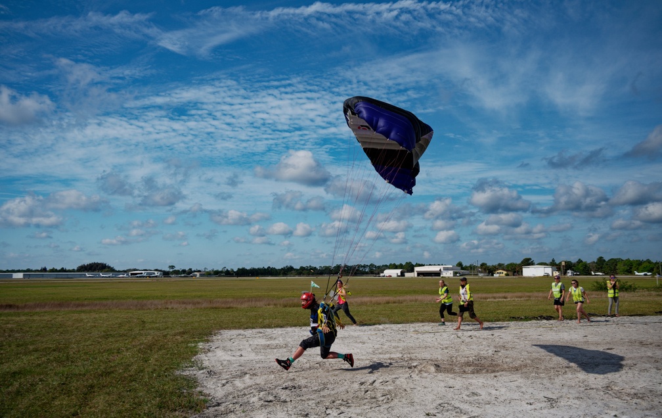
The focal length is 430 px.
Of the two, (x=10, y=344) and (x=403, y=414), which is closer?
(x=403, y=414)

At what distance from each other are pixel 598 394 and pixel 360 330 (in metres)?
9.06

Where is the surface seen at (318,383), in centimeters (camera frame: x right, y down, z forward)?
(-27, 369, 912)

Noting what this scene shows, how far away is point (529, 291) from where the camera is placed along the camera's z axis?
176 ft

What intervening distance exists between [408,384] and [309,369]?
2.58 metres

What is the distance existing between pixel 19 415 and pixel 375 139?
10.4m

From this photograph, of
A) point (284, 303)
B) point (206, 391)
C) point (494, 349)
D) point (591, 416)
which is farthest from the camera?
point (284, 303)

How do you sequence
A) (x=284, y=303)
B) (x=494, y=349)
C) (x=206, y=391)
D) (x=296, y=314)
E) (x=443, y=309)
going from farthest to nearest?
1. (x=284, y=303)
2. (x=296, y=314)
3. (x=443, y=309)
4. (x=494, y=349)
5. (x=206, y=391)

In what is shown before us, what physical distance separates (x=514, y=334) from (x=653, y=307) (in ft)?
48.4

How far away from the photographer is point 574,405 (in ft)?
25.0

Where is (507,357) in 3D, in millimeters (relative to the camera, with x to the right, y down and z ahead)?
(4552, 3840, 11133)

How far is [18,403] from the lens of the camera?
793 cm

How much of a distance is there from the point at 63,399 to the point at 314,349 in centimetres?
669

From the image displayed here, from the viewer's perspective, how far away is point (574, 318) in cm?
1955

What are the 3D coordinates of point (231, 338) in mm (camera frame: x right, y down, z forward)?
(-3454, 4502, 14969)

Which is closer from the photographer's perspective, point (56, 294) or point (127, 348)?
point (127, 348)

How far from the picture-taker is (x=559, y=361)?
10727 mm

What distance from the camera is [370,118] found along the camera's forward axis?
1157 cm

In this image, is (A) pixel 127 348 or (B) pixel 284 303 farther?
(B) pixel 284 303

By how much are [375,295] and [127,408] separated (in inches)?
1606

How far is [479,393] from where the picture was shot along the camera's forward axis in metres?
8.30

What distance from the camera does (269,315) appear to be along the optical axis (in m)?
22.0

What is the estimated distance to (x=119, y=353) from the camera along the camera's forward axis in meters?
12.4
